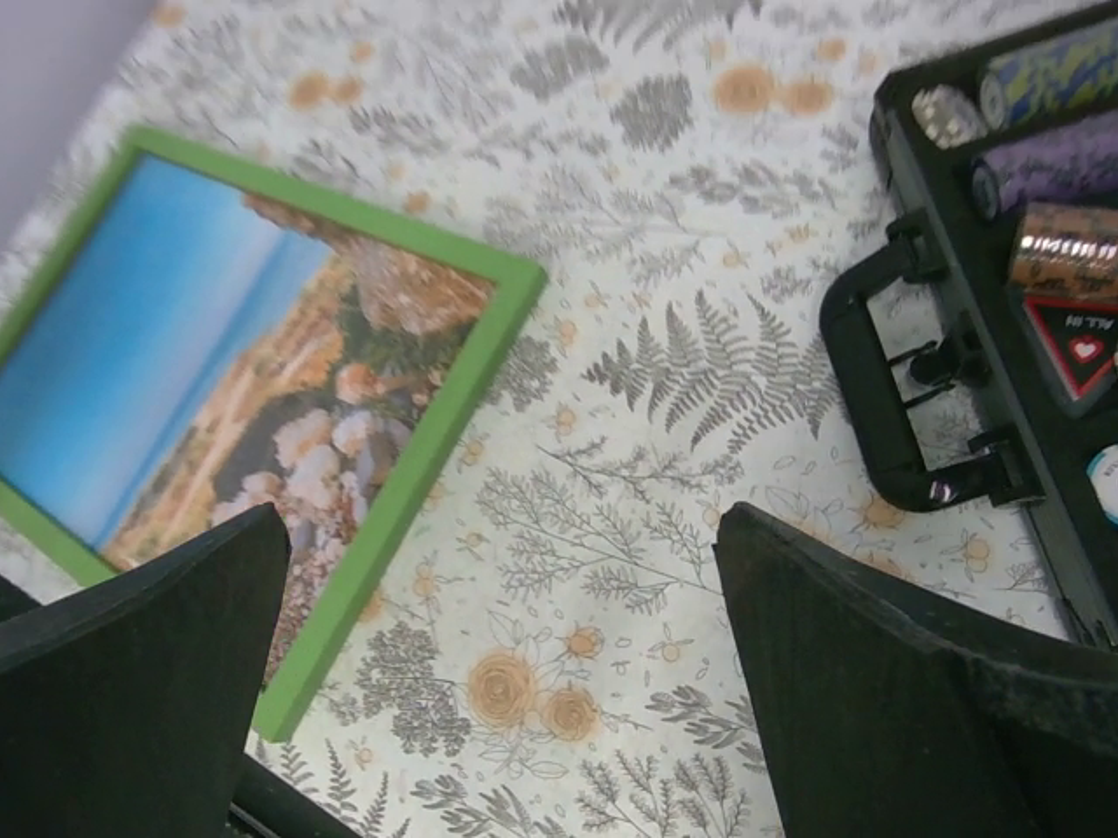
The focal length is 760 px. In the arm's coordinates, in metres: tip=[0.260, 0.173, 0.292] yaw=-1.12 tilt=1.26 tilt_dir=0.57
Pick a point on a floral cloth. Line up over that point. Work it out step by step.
Floral cloth: pixel (628, 135)
Where the gripper would land: (685, 642)
Gap right in the picture ≈ -0.010 m
Gap up in the picture ≈ 0.335 m
Picture right, in the arm's axes = (cos(yaw), sin(yaw)) = (cos(-1.12), sin(-1.12)) = (0.436, -0.900)
Picture up, in the arm's axes = (-sin(yaw), cos(yaw)) = (0.900, 0.436)
Move = gap right × picture right + gap up × picture up = -0.010 × (0.436, -0.900) + 0.335 × (0.900, 0.436) = (0.297, 0.155) m
New position = tip + move = (0.260, 0.173) + (0.297, 0.155) = (0.557, 0.328) m
Distance to move = √(0.297² + 0.155²) = 0.335 m
Lined up before the move (within 0.02 m)? 0.335 ≥ 0.02, so no
